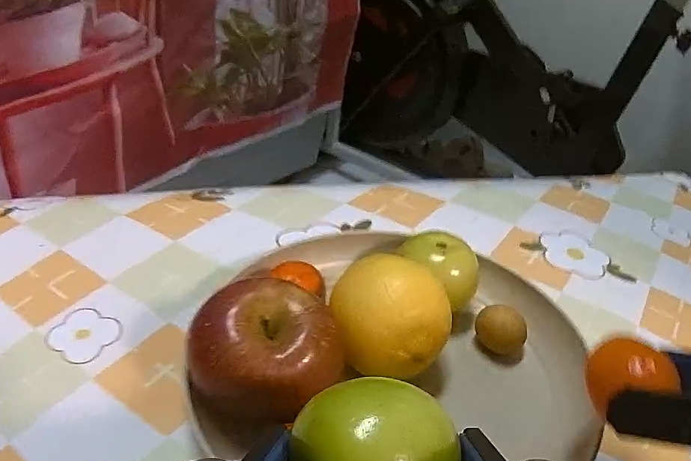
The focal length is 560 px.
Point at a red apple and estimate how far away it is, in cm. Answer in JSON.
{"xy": [264, 344], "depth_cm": 21.3}
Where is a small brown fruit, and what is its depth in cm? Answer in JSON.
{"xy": [501, 329], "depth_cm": 28.4}
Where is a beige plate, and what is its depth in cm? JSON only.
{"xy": [564, 340], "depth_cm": 28.4}
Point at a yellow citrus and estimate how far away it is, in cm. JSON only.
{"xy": [391, 314], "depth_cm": 23.9}
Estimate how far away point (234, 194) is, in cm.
40.1
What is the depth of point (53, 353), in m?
0.263
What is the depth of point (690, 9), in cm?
101.9
